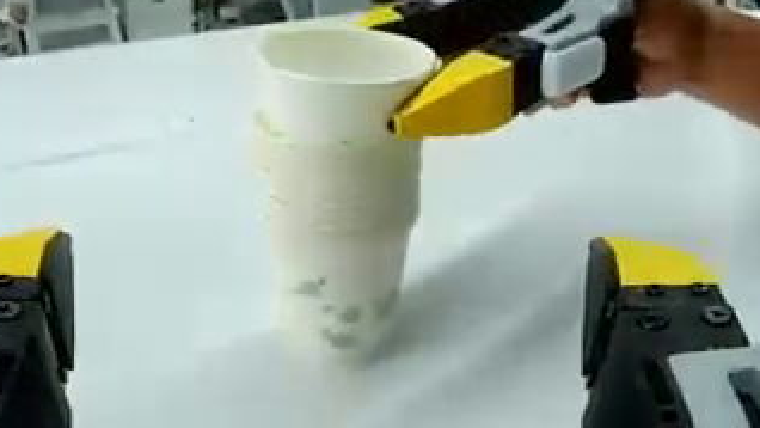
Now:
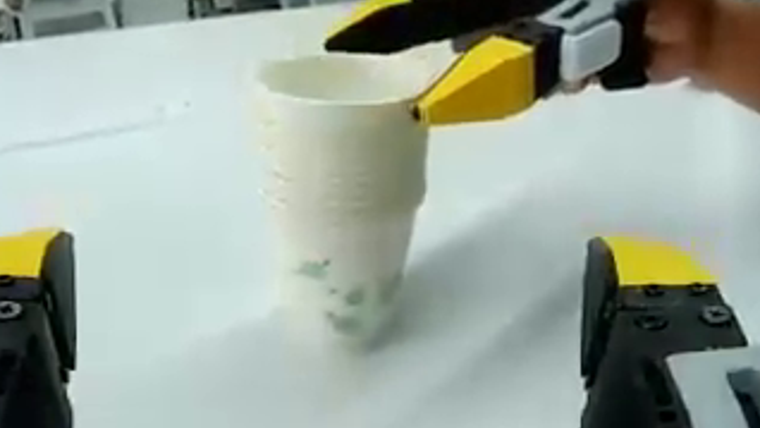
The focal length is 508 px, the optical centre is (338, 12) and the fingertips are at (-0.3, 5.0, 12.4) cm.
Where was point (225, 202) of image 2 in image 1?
[227, 217]
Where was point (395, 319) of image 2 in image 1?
[394, 332]
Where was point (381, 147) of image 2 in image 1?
[373, 162]
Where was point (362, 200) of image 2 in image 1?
[356, 221]
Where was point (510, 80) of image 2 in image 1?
[485, 95]
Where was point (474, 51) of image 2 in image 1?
[451, 66]
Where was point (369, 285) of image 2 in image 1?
[364, 304]
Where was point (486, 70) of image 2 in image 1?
[460, 85]
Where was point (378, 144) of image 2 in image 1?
[371, 160]
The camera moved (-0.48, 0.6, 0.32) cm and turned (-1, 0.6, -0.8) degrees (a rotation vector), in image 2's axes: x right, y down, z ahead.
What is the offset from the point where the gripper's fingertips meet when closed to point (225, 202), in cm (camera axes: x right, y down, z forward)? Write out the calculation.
In image 1: (227, 217)
Lens distortion: too large to triangulate
Depth by eye ≈ 35.5 cm
Right of the camera ≈ -8.5 cm
Down from the camera ≈ 14.2 cm
Offset = (right, down, depth) - fingertips = (-8.5, 14.2, 35.5) - (-0.3, 5.0, 12.4) = (-8.2, 9.2, 23.1) cm
Between the fingers? no
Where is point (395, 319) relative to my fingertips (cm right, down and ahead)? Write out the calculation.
In image 1: (394, 332)
Lens distortion: significant, but it mostly cancels in the depth
With the camera's turn undone = (394, 332) rotated by (1, -0.6, 0.8) degrees = (384, 320)
Shift in x = 384 - 395 = -11 px
Pixels from centre = 384 - 338 = 46 px
Depth = (focal length * move right - pixels from centre * move ahead) / shift = (508 * (-0.48) - 46 * 0.32) / (-11) = (-243.84 - 14.72) / (-11) = -258.56 / (-11) = 23.5 cm
Right of the camera ≈ 3.0 cm
Down from the camera ≈ 16.4 cm
Offset = (right, down, depth) - fingertips = (3.0, 16.4, 23.5) - (-0.3, 5.0, 12.4) = (3.3, 11.4, 11.1) cm
Between the fingers? no
